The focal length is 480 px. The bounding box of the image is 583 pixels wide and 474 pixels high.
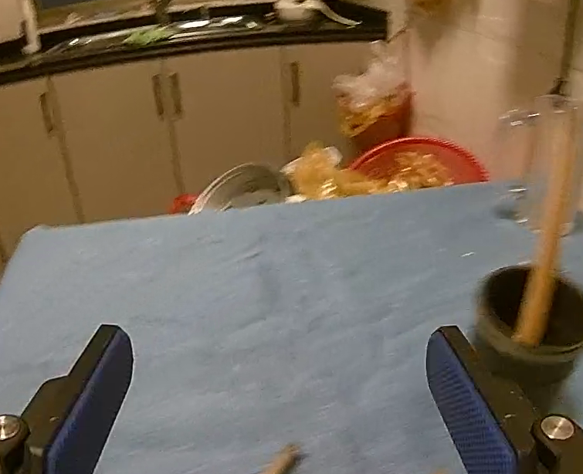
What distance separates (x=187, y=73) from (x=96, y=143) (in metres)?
0.370

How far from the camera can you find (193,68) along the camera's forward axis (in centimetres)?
133.5

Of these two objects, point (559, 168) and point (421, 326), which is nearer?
point (559, 168)

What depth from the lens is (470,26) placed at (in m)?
0.920

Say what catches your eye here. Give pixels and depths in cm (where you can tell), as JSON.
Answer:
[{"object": "red basin", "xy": [420, 160], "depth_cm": 98.5}, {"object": "holder", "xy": [535, 335]}, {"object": "steel pot", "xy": [245, 184], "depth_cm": 93.4}]

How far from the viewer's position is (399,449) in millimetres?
287

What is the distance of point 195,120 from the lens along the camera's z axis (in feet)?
4.684

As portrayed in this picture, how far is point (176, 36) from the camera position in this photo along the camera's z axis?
4.401ft

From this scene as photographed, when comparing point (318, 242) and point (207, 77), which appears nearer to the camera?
point (318, 242)

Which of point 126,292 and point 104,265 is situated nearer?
point 126,292

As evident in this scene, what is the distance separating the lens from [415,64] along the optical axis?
1.239 meters

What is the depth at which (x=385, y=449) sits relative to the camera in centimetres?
28.8

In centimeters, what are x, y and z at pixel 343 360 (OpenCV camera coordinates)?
(4.0, 9.6, 35.7)

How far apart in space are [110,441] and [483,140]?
94.3cm

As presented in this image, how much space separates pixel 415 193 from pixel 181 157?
1054mm

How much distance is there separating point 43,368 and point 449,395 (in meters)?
0.341

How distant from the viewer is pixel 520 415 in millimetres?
82

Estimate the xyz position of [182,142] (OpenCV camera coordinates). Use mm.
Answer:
(-345, -298, 1459)
